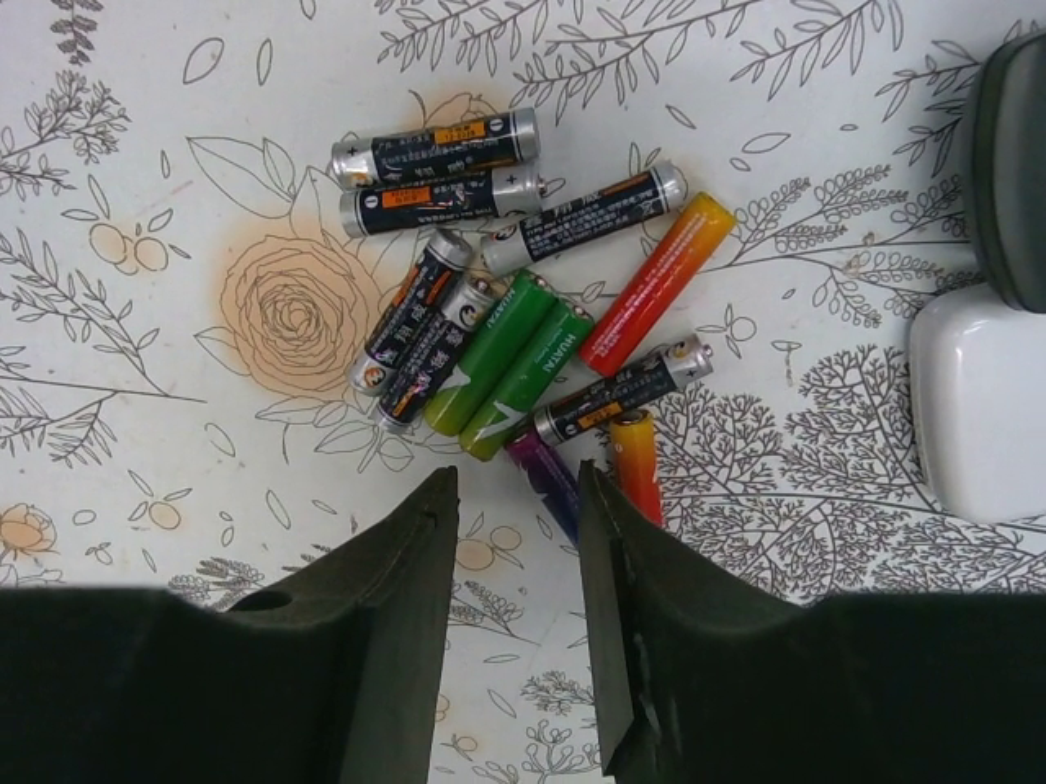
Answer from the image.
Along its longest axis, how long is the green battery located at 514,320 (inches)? 1.7
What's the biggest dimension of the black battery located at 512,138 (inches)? 1.7
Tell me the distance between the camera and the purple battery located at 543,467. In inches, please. 6.1
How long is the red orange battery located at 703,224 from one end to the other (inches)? 1.7
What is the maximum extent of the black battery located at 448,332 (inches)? 1.7
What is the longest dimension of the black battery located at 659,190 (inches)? 1.7
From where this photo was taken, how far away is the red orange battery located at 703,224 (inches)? 5.0
